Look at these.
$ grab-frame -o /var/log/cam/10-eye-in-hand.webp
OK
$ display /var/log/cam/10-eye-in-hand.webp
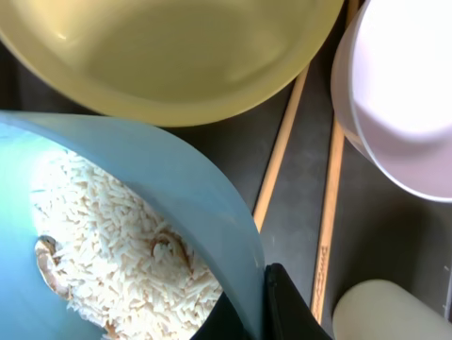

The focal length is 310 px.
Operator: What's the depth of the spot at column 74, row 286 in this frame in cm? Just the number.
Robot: 12.4
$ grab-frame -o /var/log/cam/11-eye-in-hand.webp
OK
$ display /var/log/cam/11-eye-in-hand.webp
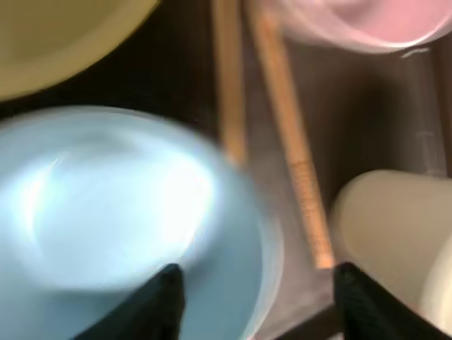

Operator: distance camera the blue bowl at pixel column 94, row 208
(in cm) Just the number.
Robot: 14.6
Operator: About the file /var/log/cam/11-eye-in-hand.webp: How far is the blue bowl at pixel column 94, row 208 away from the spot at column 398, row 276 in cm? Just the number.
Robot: 13.8
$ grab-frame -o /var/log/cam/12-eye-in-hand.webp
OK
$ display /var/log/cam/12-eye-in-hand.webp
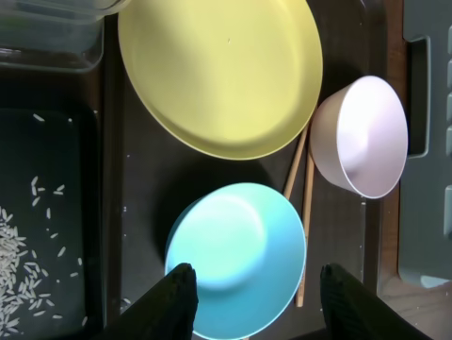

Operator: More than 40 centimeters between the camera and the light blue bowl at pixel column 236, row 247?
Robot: no
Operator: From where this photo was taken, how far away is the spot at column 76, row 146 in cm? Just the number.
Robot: 22.6
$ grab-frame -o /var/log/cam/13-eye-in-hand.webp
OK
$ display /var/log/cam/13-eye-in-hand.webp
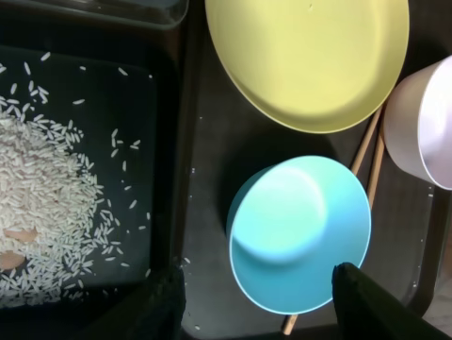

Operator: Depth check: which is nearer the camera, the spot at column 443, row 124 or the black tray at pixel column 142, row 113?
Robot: black tray at pixel column 142, row 113
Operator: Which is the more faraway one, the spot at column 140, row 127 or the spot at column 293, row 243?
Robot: spot at column 293, row 243
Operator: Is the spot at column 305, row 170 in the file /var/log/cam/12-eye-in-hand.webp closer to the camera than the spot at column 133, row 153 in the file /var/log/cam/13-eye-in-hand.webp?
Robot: no
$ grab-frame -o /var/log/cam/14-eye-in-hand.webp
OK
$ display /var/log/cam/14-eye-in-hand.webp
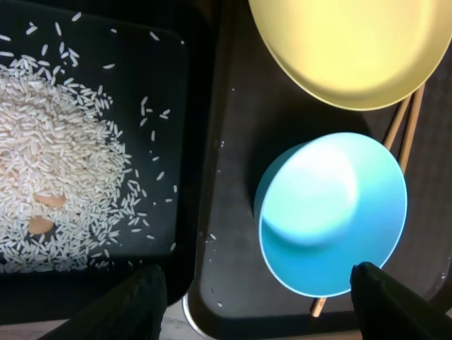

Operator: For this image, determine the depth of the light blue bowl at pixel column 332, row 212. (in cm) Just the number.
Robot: 25.6
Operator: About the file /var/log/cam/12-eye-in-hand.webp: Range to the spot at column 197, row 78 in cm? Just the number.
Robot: 25.9
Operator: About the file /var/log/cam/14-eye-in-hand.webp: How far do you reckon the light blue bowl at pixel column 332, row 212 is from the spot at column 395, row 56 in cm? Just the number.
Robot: 14.4
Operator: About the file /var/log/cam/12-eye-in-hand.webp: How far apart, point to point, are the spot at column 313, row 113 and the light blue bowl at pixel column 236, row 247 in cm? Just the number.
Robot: 15.6
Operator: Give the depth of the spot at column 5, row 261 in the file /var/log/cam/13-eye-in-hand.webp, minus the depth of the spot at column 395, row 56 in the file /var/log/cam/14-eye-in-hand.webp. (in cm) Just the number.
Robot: -3.6
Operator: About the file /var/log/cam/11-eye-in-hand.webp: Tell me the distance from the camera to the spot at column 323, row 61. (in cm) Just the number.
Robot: 16.0
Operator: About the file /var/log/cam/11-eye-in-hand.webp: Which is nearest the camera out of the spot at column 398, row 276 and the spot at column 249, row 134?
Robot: spot at column 398, row 276
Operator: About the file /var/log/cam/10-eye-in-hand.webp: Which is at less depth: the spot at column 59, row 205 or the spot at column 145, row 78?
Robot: spot at column 59, row 205
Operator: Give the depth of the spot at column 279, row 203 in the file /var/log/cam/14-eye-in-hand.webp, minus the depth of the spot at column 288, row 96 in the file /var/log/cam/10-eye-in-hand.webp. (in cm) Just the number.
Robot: 6.5
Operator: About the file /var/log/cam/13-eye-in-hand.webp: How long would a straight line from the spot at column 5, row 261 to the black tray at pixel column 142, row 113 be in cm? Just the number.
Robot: 12.9
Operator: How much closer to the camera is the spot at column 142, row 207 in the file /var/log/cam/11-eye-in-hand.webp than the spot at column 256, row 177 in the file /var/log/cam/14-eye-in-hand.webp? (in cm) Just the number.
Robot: 8.9
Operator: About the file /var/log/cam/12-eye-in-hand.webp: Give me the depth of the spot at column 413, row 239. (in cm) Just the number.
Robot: 36.6
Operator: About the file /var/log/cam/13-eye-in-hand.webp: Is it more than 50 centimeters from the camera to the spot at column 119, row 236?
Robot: no
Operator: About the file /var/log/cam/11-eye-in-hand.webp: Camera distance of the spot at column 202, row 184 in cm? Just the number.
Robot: 15.3
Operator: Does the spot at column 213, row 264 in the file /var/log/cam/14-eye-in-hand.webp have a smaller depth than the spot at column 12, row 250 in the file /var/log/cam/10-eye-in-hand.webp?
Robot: no
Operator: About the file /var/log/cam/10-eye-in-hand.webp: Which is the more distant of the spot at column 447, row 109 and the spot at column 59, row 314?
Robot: spot at column 447, row 109
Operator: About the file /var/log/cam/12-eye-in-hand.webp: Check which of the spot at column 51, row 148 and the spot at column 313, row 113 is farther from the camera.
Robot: spot at column 313, row 113
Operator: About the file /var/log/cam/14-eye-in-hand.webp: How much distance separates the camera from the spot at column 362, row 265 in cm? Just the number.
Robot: 8.5
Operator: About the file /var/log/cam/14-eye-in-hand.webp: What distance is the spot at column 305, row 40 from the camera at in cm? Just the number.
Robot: 22.6
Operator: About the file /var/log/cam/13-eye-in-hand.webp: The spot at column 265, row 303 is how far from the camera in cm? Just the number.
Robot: 22.0
